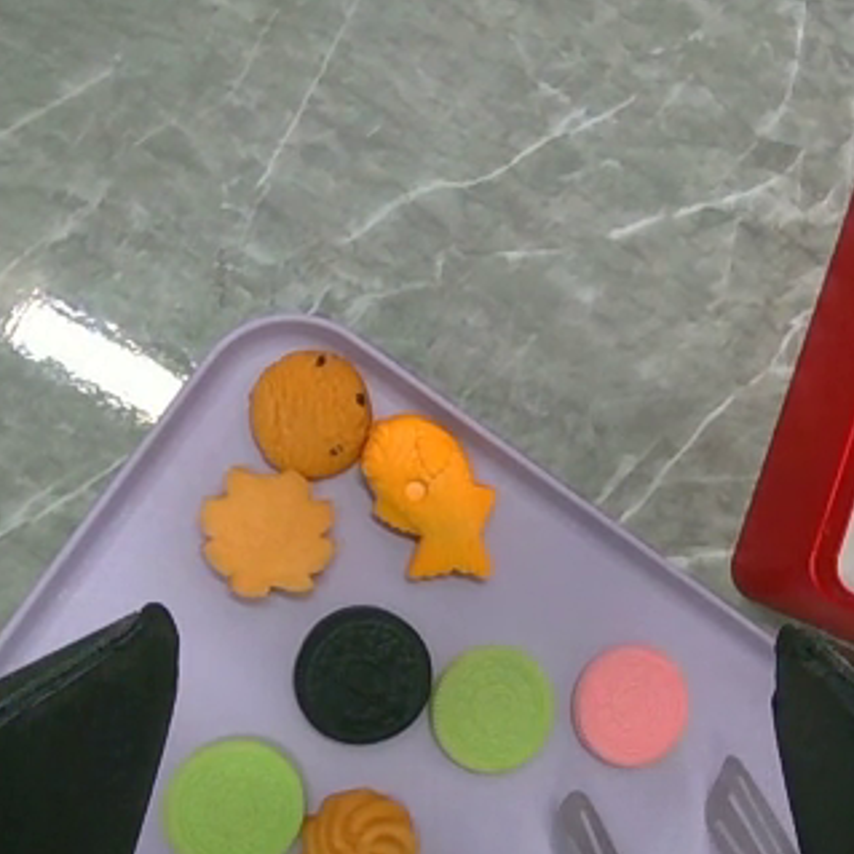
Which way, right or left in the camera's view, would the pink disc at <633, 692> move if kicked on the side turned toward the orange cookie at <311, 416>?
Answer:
right
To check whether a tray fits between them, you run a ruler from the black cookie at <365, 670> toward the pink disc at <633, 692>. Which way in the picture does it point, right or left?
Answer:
right
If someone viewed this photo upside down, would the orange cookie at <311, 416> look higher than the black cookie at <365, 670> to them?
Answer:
no
